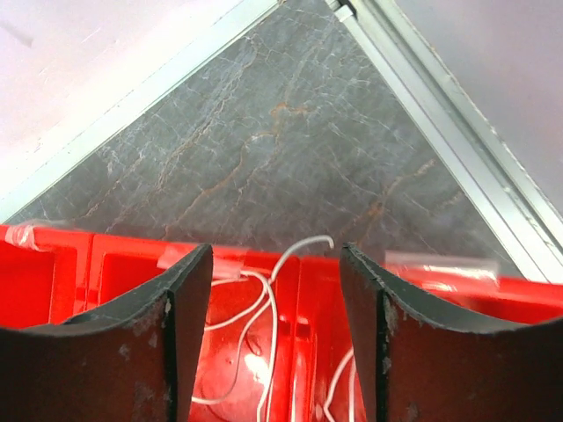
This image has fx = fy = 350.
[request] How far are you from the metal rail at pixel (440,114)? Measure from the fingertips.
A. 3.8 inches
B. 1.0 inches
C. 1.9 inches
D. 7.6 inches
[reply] D
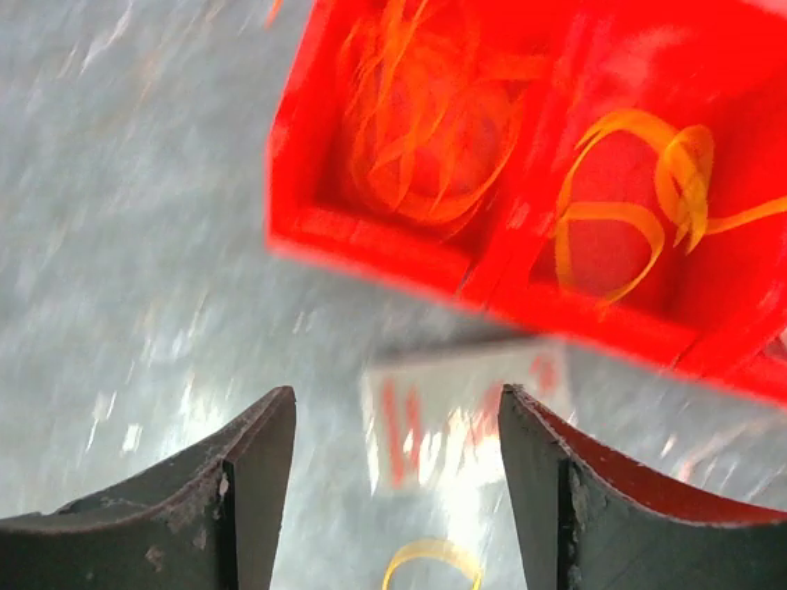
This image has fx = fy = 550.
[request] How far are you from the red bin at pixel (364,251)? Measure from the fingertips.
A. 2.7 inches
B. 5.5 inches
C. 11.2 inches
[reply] B
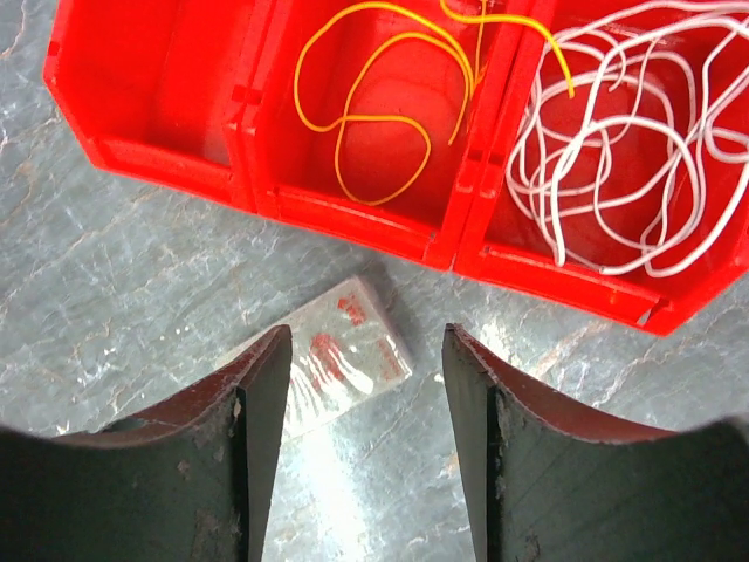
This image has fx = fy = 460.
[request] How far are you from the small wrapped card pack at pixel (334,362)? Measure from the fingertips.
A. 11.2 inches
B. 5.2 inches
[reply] B
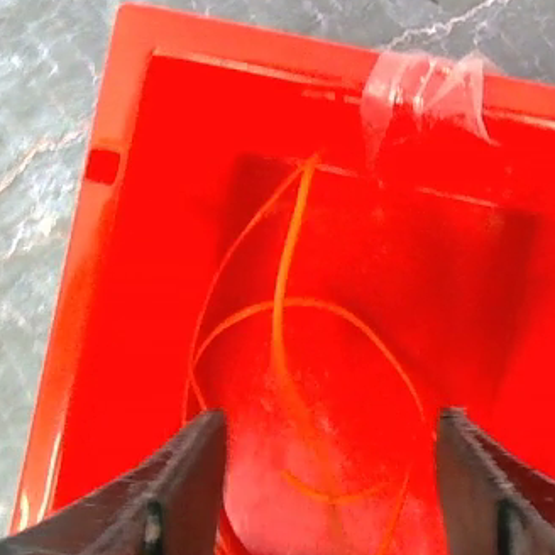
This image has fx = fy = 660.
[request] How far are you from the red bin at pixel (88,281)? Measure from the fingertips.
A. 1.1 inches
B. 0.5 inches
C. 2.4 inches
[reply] C
